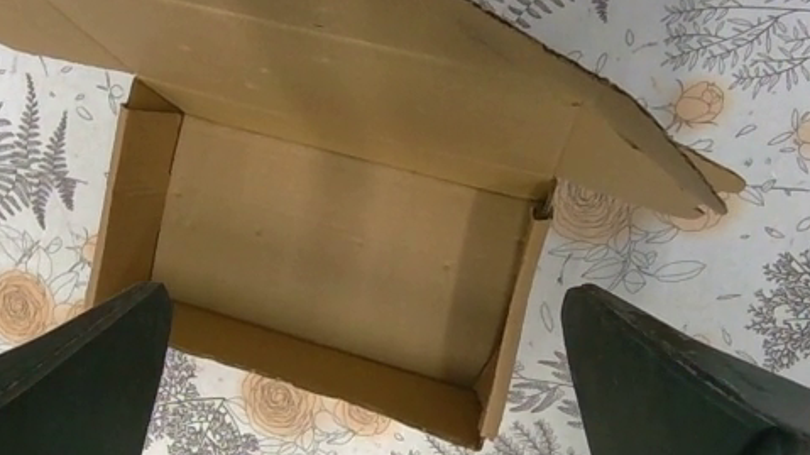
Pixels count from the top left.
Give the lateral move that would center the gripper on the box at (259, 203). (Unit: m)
0.051 to the left

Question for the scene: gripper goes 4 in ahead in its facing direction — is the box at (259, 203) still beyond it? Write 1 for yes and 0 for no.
1

